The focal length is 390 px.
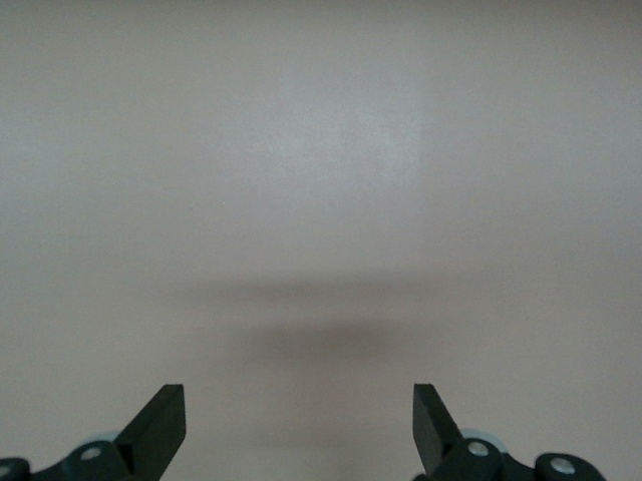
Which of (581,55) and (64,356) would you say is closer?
(581,55)

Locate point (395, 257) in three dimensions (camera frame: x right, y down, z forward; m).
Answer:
(0.097, 0.017, 0.530)

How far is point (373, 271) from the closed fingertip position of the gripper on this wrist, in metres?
0.38

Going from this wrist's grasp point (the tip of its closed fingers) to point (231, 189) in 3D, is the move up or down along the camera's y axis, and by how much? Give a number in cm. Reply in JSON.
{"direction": "up", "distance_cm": 13.6}

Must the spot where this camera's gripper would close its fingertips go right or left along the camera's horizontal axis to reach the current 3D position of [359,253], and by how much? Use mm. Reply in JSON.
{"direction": "right", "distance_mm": 58}

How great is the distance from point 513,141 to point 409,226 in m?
0.18

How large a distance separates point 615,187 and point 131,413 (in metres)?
0.74

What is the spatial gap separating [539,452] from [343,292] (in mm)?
368

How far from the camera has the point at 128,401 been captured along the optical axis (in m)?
0.56

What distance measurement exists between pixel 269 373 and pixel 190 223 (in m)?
0.24

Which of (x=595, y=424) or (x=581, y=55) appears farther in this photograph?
(x=595, y=424)

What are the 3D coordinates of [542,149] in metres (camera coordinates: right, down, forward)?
(0.290, -0.126, 0.513)

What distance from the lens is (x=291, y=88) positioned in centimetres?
50.7

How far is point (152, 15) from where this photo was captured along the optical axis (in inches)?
19.68

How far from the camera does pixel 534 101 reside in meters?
0.51

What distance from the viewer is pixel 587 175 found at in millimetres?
516

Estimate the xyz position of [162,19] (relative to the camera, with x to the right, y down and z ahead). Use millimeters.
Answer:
(-211, -293, 500)

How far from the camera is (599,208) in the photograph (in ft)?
1.71

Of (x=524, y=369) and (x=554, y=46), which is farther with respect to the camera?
(x=524, y=369)

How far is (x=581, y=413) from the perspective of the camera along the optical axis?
1.810 ft

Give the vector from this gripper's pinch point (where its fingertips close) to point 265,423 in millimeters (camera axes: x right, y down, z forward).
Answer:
(-75, 197, 396)

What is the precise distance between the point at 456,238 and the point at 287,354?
0.28 metres

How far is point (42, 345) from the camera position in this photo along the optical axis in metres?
0.55

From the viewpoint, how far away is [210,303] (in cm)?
54.1

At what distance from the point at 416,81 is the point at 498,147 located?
0.454 feet
